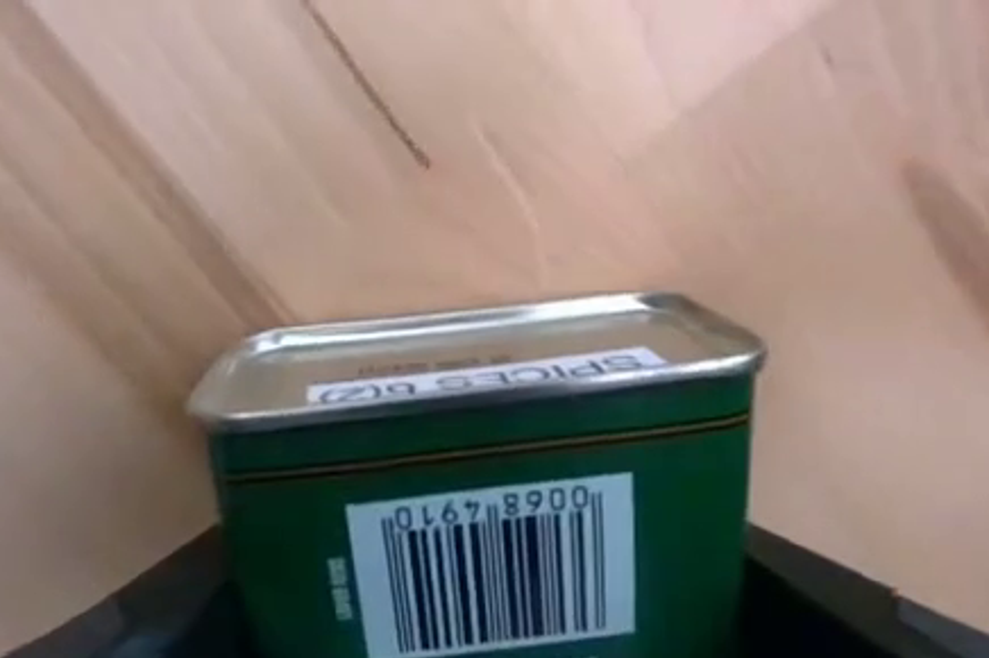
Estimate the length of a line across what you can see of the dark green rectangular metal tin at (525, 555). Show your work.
Physical size ≈ 5.2 cm
Edges: (232, 555), (742, 555)
Size in the image = 742 − 232 = 510 px
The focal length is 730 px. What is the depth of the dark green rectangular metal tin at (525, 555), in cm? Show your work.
Depth = focal length × physical size ÷ size in the image = 730 × 5.2 ÷ 510 = 7.4 cm
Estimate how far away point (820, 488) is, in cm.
10.6
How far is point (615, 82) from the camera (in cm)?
8.9
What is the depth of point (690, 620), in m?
0.08
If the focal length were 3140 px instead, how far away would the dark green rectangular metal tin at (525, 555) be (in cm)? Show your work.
Depth = focal length × physical size ÷ size in the image = 3140 × 5.2 ÷ 510 = 32.0 cm
